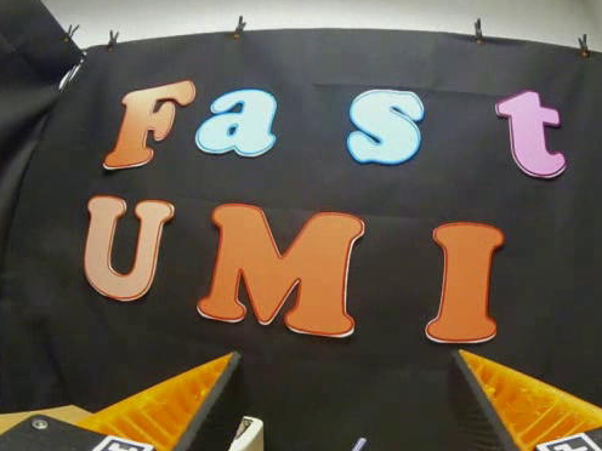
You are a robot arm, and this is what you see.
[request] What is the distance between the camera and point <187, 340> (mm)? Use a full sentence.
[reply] Seen from the camera, point <187, 340> lies at a depth of 779 mm.
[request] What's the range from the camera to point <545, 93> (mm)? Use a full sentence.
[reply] From the viewpoint of this photo, point <545, 93> is 815 mm away.
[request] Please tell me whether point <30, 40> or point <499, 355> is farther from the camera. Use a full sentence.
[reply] Between point <499, 355> and point <30, 40>, the one that lies farther from the camera is point <30, 40>.
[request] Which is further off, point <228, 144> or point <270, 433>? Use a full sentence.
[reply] Ranking point <228, 144> and point <270, 433> by depth, the farther comes out as point <228, 144>.
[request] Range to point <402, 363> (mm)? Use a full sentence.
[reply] The camera is separated from point <402, 363> by 698 mm.
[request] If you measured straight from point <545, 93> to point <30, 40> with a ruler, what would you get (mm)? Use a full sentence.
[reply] The distance separating point <545, 93> and point <30, 40> is roughly 1571 mm.
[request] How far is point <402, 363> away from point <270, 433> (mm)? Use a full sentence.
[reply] distance from point <402, 363> to point <270, 433> is roughly 313 mm
